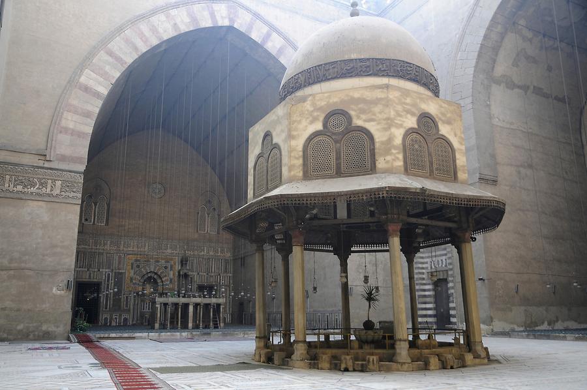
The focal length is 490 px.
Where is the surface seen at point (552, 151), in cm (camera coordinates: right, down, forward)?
(969, -163, 1822)

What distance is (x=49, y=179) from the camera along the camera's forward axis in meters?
13.8

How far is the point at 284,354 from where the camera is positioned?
7598 millimetres

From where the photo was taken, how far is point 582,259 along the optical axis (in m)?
17.8

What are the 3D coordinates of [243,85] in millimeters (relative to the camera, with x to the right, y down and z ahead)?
(-2232, -4888, 21750)

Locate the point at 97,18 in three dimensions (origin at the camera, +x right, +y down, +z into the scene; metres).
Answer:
(-6.24, -5.61, 15.47)

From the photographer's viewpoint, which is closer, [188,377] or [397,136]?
[188,377]

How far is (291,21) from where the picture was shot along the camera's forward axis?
18.6 meters

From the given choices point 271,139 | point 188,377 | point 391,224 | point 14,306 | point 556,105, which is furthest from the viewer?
point 556,105

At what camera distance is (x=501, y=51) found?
1667 cm

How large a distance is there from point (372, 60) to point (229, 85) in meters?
14.7

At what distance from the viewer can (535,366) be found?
7.17 meters

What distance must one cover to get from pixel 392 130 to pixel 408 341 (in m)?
3.35

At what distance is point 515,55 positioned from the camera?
674 inches

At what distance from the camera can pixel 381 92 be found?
7.85m

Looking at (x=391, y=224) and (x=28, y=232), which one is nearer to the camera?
(x=391, y=224)

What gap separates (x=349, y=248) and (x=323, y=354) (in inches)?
120

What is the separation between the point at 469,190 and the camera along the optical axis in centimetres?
792

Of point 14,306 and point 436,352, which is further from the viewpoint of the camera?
point 14,306

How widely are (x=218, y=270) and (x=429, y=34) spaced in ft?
52.4

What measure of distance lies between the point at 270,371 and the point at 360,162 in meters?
3.40

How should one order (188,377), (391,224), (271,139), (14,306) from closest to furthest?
(188,377)
(391,224)
(271,139)
(14,306)

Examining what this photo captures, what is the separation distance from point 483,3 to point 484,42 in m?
1.28
